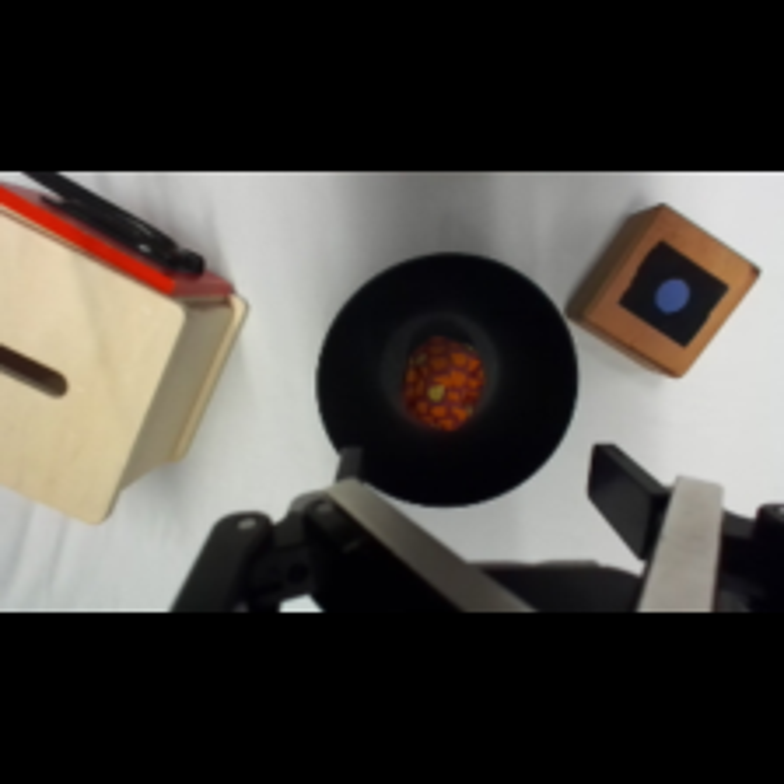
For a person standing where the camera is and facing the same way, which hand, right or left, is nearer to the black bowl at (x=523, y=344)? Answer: right
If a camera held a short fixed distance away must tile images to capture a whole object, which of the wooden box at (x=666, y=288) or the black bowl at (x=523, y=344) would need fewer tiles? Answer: the wooden box
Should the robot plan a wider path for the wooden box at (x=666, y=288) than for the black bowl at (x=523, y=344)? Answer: no
